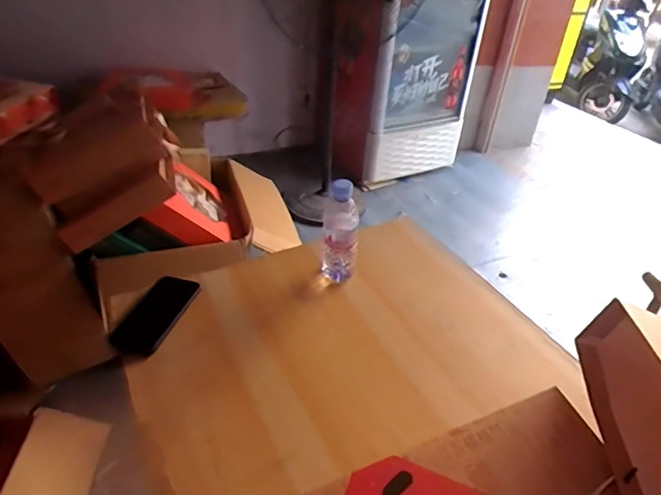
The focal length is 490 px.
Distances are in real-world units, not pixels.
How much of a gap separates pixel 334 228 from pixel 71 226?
816 mm

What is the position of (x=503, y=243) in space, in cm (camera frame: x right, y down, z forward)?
(84.4, -2.0, 238.6)

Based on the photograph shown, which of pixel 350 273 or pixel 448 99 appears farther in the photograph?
pixel 448 99

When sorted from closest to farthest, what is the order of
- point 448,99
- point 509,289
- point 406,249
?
point 406,249 → point 509,289 → point 448,99

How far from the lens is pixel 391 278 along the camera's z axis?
2.937ft

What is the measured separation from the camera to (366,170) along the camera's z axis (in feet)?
8.737

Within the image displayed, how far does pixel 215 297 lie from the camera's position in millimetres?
810

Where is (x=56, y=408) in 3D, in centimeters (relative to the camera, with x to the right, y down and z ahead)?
(-72.9, 42.8, 134.5)

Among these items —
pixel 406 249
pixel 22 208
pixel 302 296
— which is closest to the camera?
pixel 302 296

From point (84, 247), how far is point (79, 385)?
0.404m

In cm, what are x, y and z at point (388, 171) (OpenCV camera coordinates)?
(32.5, -42.1, 270.6)

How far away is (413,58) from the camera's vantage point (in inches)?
93.61

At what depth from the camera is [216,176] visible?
180.5 centimetres

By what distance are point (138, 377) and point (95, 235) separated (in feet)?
2.456

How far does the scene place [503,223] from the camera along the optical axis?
8.317ft

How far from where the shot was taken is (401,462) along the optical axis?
1.600 feet

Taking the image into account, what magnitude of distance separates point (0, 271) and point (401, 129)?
76.50 inches

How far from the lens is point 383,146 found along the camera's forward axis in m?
2.613

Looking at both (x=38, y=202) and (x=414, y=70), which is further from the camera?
(x=414, y=70)

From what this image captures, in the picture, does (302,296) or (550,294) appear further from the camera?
(550,294)

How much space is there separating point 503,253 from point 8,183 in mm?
1977

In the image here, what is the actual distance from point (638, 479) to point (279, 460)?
0.383 meters

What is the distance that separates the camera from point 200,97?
2263 mm
